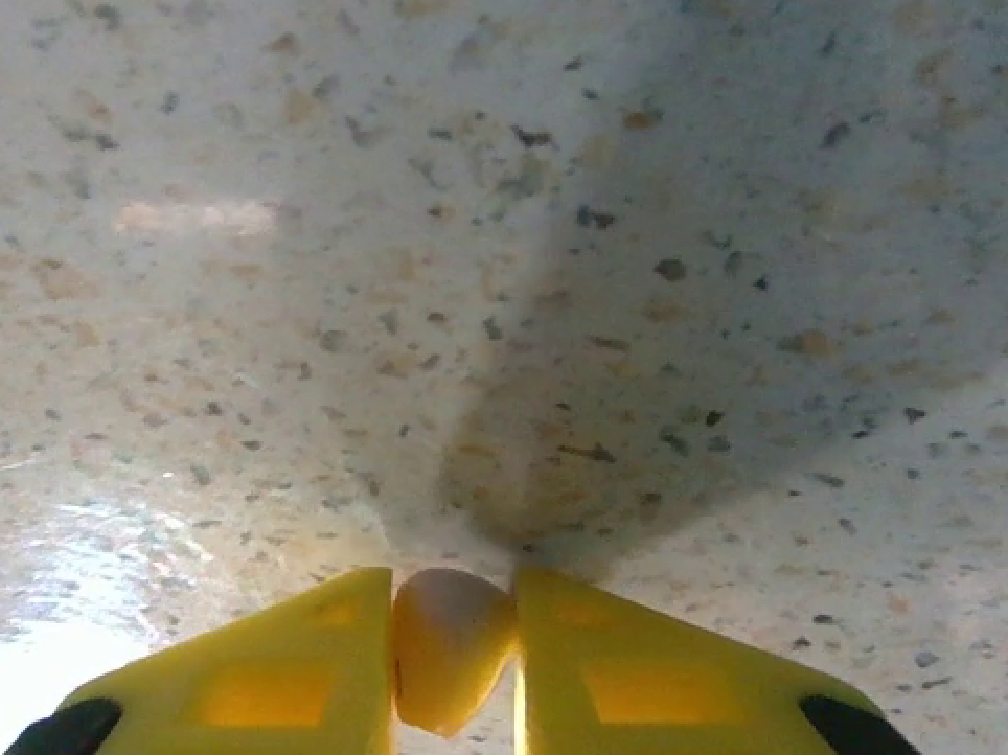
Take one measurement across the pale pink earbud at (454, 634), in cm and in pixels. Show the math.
Physical span ≈ 1.7 cm
Opposite edges: (454, 569), (454, 733)
Span in the image = 733 - 569 = 164 px
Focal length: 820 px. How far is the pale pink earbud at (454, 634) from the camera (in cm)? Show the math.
Distance = focal length × physical span / span in the image = 820 × 1.7 / 164 = 8.5 cm
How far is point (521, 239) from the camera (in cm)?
6.5
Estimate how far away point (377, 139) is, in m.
0.061
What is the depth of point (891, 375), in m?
0.069
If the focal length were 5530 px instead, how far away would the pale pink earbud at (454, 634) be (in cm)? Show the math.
Distance = focal length × physical span / span in the image = 5530 × 1.7 / 164 = 57.3 cm
